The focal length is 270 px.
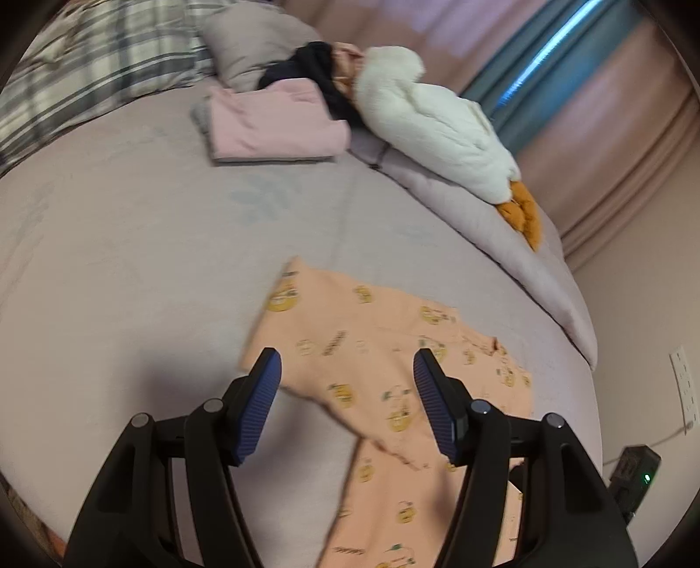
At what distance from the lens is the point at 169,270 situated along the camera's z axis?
0.218 meters

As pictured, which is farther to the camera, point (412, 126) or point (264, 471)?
point (412, 126)

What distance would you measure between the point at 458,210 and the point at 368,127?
0.911 feet

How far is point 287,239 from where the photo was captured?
318mm

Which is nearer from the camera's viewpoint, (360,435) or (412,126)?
(360,435)

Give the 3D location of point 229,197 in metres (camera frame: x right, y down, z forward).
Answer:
(-0.157, -0.113, 0.307)

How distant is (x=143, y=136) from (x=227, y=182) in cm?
19.4

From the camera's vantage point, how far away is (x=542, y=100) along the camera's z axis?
0.793 m

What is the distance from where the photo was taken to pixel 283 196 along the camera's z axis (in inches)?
14.22

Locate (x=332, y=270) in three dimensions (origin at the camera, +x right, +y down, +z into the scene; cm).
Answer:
(-2.3, -1.8, 32.8)

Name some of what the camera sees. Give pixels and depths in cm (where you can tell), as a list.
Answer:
- curtains [613,109]
- white plush [432,127]: 44.6 cm
- folded pink cloth [271,127]: 35.2 cm
- garment [385,385]: 26.8 cm
- bed [131,244]: 20.4 cm

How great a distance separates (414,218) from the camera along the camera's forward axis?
1.715ft

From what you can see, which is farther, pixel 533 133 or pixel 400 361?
pixel 533 133

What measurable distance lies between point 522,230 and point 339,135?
27.38 inches

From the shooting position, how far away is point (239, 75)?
0.457 m

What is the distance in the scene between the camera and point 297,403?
0.709 ft

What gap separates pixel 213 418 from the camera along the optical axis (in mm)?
67

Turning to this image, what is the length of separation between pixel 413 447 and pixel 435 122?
54.3cm
